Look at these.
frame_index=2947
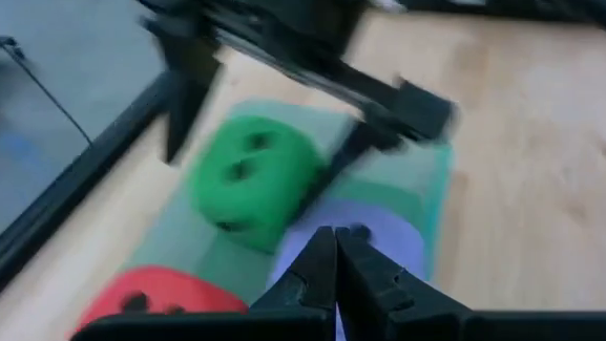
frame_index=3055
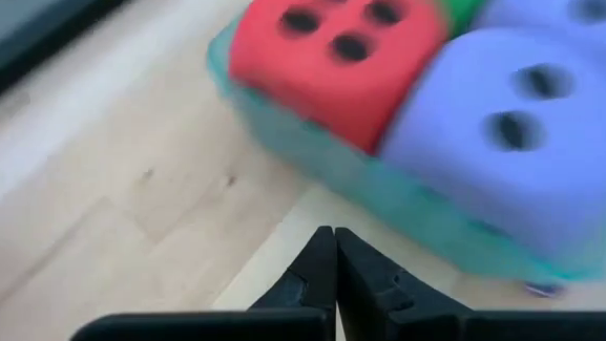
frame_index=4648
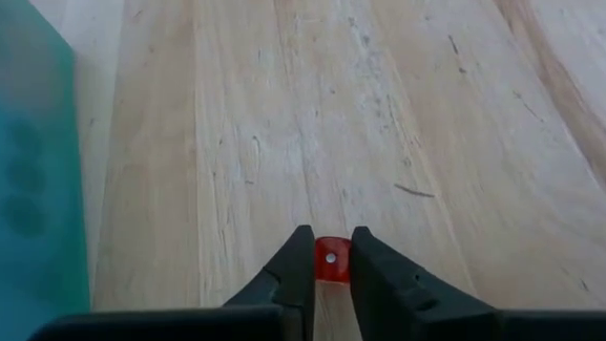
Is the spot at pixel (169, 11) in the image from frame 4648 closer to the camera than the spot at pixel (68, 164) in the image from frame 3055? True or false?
True.
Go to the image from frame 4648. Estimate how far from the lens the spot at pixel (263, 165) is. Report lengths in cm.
11.1 centimetres.
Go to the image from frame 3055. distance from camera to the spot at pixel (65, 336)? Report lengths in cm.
16.4 centimetres.
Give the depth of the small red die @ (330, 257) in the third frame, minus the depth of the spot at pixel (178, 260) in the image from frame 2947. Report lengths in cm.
-18.3 centimetres.
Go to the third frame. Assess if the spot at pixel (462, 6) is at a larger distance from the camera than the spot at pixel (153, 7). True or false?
False.
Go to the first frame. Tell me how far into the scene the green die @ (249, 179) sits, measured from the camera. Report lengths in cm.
20.8 centimetres.
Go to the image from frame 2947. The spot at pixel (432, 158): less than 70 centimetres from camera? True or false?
True.
